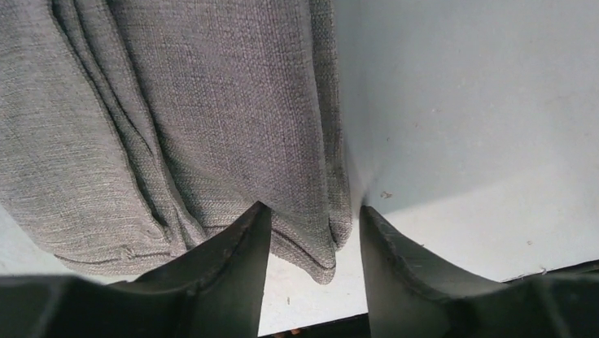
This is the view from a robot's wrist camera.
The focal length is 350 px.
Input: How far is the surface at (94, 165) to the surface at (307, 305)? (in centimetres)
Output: 12.7 centimetres.
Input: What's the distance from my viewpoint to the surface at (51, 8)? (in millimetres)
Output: 113 millimetres.
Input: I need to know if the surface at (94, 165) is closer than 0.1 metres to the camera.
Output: No.
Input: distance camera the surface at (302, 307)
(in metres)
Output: 0.198 metres.
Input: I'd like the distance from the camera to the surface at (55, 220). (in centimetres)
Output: 16.2 centimetres.
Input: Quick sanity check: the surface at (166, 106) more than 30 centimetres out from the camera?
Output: No.
